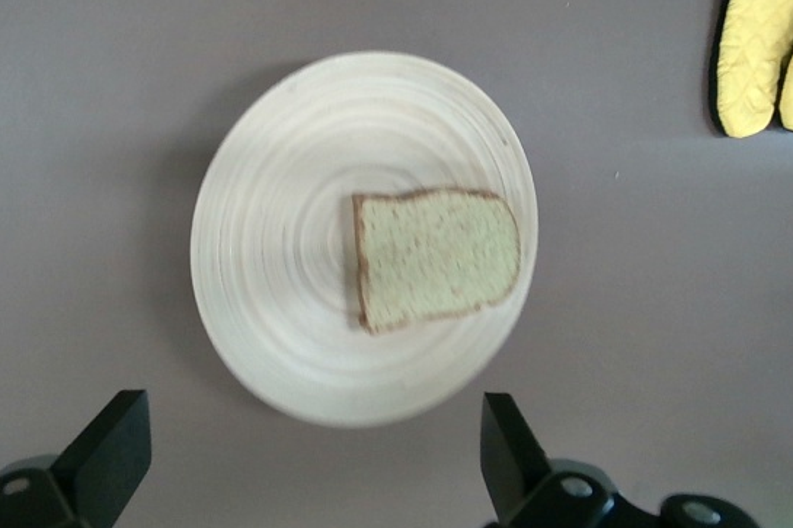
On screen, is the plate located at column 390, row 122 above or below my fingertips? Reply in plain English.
In the frame, the plate located at column 390, row 122 is above the fingertips.

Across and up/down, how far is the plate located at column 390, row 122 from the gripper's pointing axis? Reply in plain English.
It's 42mm right and 109mm up in the gripper's frame.

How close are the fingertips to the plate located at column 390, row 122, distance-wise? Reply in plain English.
331mm in a straight line.

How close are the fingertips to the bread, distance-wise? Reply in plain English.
329mm in a straight line.

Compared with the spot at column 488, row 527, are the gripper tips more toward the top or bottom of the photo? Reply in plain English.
The gripper tips are closer to the top edge than the spot at column 488, row 527.

